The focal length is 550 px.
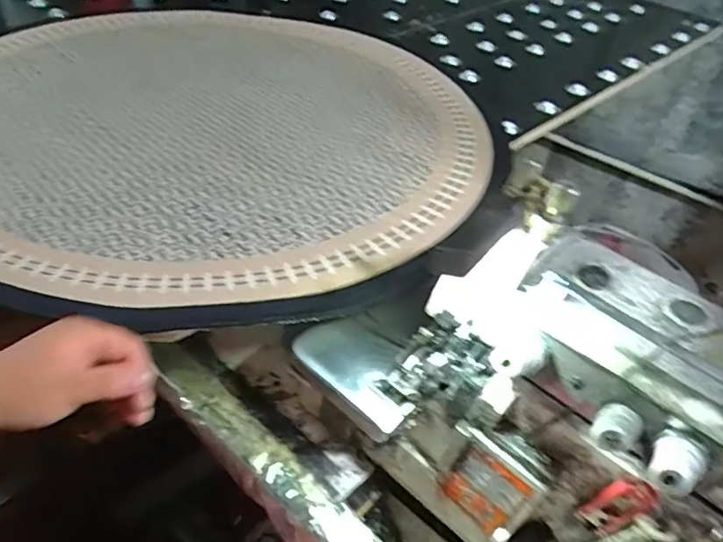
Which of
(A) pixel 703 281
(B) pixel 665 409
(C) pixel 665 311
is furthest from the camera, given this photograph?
(A) pixel 703 281

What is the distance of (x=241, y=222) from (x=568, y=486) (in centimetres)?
34.9

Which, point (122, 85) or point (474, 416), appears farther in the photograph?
point (122, 85)

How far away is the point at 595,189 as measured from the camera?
180.2 centimetres

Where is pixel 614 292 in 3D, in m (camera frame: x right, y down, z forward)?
(0.170, 0.016, 0.400)

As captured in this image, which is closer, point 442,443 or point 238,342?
point 442,443

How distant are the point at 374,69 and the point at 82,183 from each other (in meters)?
0.449

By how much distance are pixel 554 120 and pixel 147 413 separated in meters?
0.676

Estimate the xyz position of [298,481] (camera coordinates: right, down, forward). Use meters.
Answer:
(-0.055, 0.181, 0.460)

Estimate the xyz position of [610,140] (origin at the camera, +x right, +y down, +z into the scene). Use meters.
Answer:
(0.692, -0.362, 1.684)

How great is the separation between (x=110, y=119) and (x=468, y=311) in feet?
1.647

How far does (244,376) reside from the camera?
0.544 m

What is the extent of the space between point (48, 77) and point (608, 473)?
759 mm

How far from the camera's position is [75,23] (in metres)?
0.824

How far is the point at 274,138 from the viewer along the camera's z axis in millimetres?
645

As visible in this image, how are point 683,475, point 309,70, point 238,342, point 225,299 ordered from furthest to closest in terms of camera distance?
point 309,70
point 238,342
point 225,299
point 683,475

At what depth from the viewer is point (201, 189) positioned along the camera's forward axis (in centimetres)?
55.1

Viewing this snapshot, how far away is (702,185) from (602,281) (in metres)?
1.478

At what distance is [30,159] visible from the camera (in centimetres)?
54.9

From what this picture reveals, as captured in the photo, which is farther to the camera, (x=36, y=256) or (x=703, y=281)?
(x=703, y=281)

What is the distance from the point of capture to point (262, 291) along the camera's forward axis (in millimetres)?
459

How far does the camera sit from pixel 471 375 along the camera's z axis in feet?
1.324

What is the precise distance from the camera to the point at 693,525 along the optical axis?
1.125 feet
